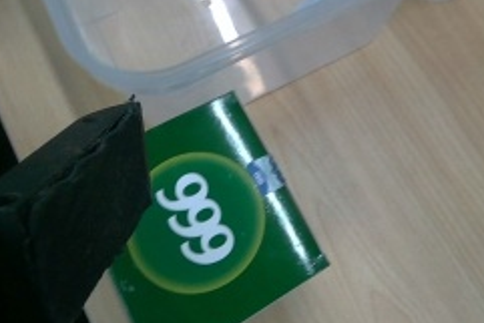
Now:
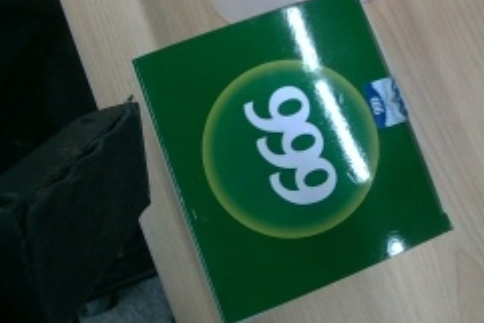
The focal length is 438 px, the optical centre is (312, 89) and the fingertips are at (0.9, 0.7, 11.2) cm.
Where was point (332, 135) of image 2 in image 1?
[227, 205]
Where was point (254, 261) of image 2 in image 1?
[174, 317]
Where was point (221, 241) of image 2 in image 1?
[147, 305]
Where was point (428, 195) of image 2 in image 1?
[309, 242]
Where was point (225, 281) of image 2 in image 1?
out of view
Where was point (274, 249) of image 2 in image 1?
[190, 304]
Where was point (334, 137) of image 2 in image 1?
[229, 207]
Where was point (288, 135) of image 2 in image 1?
[192, 211]
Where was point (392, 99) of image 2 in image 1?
[271, 171]
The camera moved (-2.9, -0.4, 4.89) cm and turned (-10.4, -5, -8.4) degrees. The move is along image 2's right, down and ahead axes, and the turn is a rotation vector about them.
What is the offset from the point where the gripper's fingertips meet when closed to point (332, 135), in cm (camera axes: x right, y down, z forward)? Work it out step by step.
Same point in image 1: (227, 205)
Lens distortion: small
With the camera's turn undone = (227, 205) rotated by (10.4, 5, 8.4) degrees = (258, 112)
Parallax in x = 258 - 332 = -74 px
Pixels from centre = 258 - 312 = -54 px
Depth = (focal length * move right - pixels from centre * move ahead) / parallax = (438 * (-2.9) - (-54) * 4.89) / (-74) = (-1270.2 - (-264.06)) / (-74) = -1006.14 / (-74) = 13.6 cm
Right of the camera = (x - centre x) * depth / focal length = (332 - 312) * 13.6 / 438 = 0.6 cm
Down from the camera = (y - centre y) * depth / focal length = (135 - 89) * 13.6 / 438 = 1.4 cm
From the fingertips = (right, down, depth) - fingertips = (0.6, 1.4, 13.6) - (0.9, 0.7, 11.2) = (-0.3, 0.7, 2.4) cm
Between the fingers? no
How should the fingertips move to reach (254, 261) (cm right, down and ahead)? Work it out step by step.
Same point in image 1: (174, 317)
Lens distortion: small
With the camera's turn undone = (174, 317) rotated by (10.4, 5, 8.4) degrees = (200, 203)
Parallax in y = 203 - 261 = -58 px
Pixels from centre = 203 - 89 = 114 px
Depth = (focal length * move down - pixels from centre * move ahead) / parallax = (438 * (-0.4) - 114 * 4.89) / (-58) = (-175.2 - 557.46) / (-58) = -732.66 / (-58) = 12.6 cm
Right of the camera = (x - centre x) * depth / focal length = (254 - 312) * 12.6 / 438 = -1.7 cm
Down from the camera = (y - centre y) * depth / focal length = (261 - 89) * 12.6 / 438 = 4.9 cm
From the fingertips = (right, down, depth) - fingertips = (-1.7, 4.9, 12.6) - (0.9, 0.7, 11.2) = (-2.6, 4.2, 1.4) cm
Between the fingers? no
